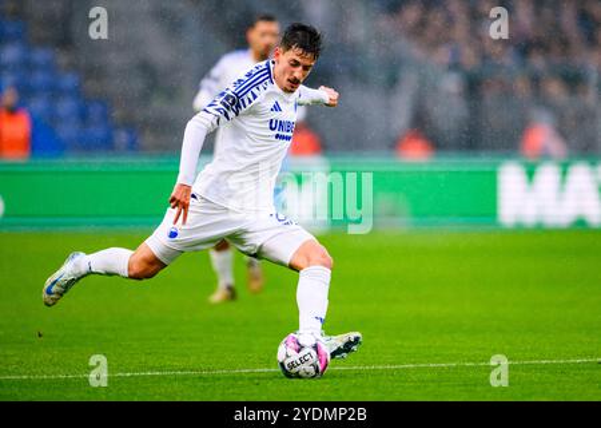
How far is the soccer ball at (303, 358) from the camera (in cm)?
762.9
